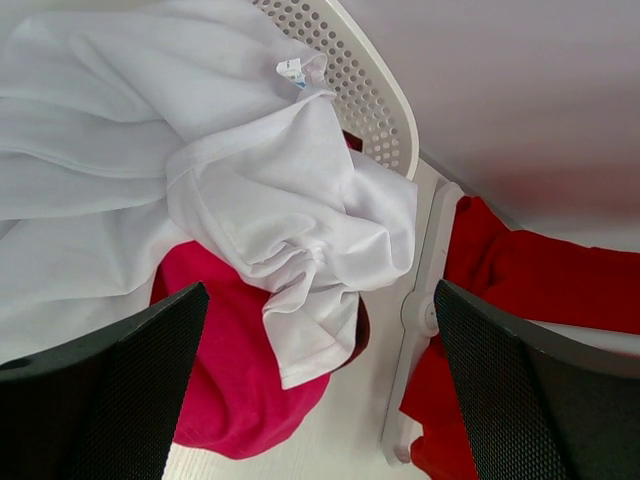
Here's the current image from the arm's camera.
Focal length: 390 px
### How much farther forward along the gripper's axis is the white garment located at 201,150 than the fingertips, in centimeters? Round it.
10

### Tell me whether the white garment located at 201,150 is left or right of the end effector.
left

